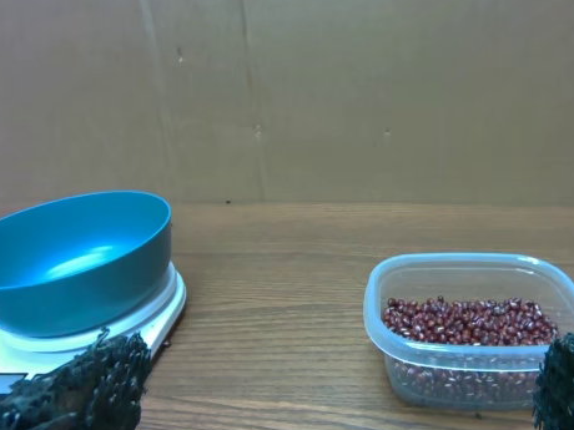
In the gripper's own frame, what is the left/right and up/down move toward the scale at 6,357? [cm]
left 27.4 centimetres; down 17.0 centimetres
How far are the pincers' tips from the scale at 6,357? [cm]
~36.5 centimetres
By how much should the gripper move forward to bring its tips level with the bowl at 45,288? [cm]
~15.8 centimetres
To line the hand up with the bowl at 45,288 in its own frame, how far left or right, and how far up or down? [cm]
left 21.2 centimetres; down 9.5 centimetres
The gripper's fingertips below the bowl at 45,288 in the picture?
yes
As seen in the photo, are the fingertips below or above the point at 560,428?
above
